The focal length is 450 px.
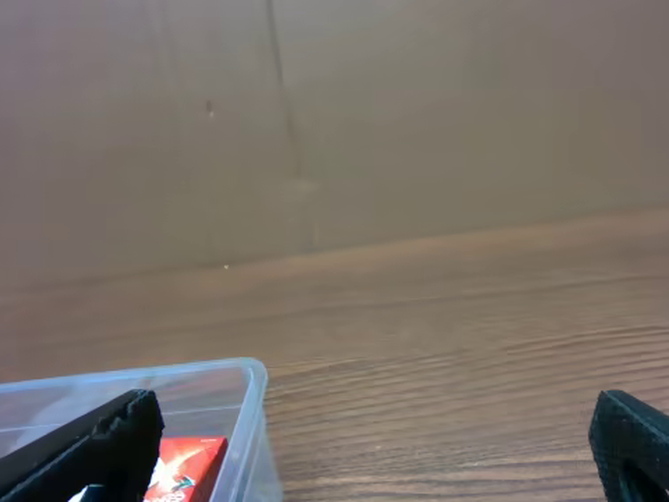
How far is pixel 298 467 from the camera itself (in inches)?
12.62

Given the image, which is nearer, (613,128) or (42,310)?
(613,128)

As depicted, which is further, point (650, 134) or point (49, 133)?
point (49, 133)

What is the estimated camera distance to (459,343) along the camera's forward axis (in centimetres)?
40.6

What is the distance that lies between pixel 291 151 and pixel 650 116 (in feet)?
1.535

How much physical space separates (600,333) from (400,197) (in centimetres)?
31.3

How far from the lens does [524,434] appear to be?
0.999ft

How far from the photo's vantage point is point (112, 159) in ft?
2.066

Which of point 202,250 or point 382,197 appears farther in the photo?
point 202,250

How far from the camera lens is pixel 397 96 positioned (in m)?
0.567

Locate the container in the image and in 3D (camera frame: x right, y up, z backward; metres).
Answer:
[251,405], at (-0.044, -0.083, -0.247)

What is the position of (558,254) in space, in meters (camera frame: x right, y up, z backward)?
(0.265, -0.004, -0.515)

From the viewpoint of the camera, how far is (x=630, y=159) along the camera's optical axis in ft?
1.872

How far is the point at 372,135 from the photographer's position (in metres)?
0.589

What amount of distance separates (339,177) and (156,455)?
534 millimetres

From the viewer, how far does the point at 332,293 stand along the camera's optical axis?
53.5 centimetres

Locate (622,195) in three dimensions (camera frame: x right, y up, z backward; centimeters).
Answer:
(39.6, 7.6, -58.9)

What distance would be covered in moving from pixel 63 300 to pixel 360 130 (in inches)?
18.82

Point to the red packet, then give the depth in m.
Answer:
(190,467), 0.246 m
